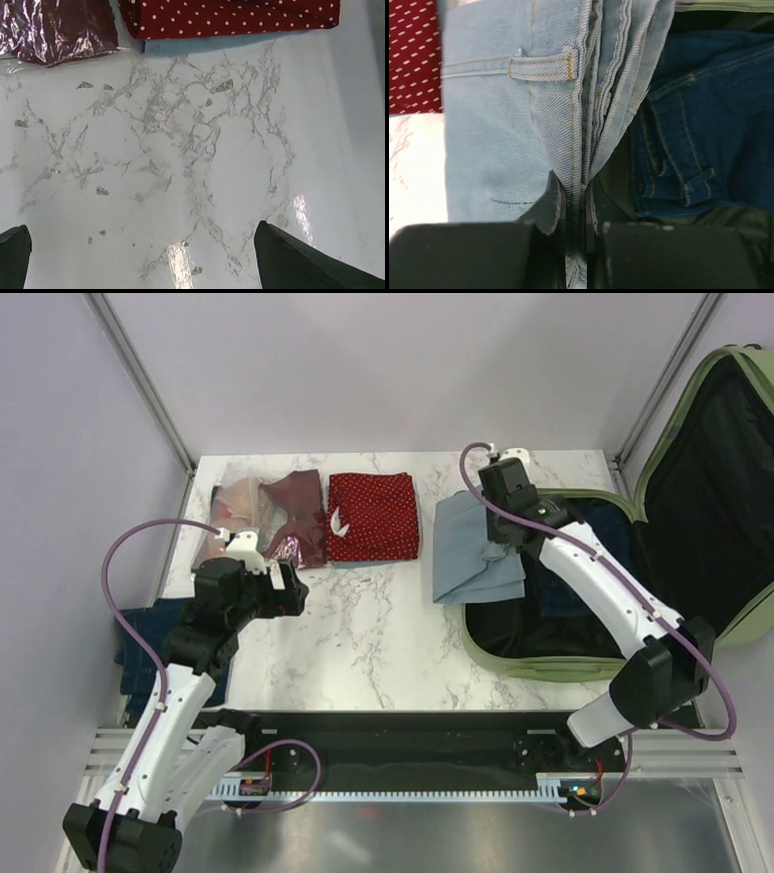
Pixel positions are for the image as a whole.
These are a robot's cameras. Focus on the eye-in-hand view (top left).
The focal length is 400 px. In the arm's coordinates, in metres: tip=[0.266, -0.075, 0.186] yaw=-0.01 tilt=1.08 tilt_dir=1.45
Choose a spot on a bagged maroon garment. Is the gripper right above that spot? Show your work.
Bagged maroon garment: at (20, 1)
Going straight down, the gripper lands at: (98, 248)
Error right in the picture ≈ -0.068 m
Error up in the picture ≈ 0.187 m
Picture right, in the arm's axes = (cos(yaw), sin(yaw)) = (cos(-0.01), sin(-0.01)) = (1.000, -0.010)
Picture up, in the arm's axes = (-sin(yaw), cos(yaw)) = (0.010, 1.000)
Move = error right × picture right + error up × picture up = -0.068 × (1.000, -0.010) + 0.187 × (0.010, 1.000) = (-0.066, 0.188) m
Target = tip + move = (0.266, -0.075) + (-0.066, 0.188) = (0.200, 0.113) m
Distance to move = √((-0.066)² + 0.188²) = 0.199 m
Lined up (within 0.02 m)? 0.199 ≥ 0.02, so no
